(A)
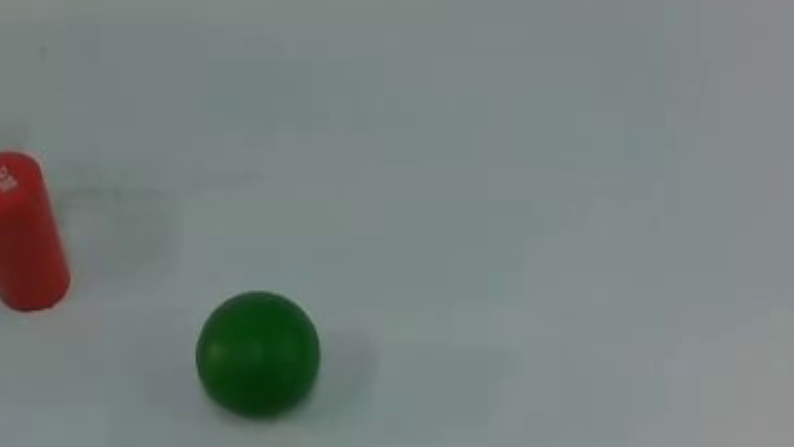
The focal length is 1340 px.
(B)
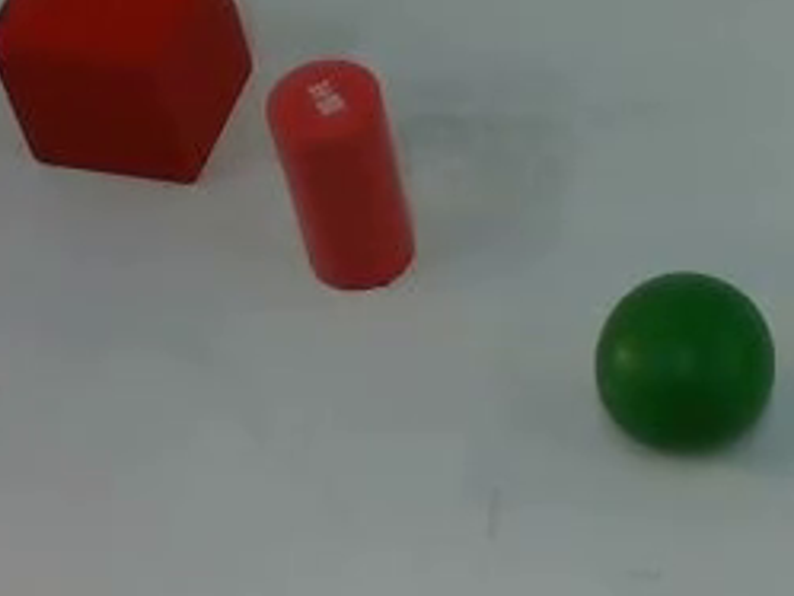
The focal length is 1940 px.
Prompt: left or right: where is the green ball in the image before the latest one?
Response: Left

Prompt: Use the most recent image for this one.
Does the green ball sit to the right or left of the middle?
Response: Right

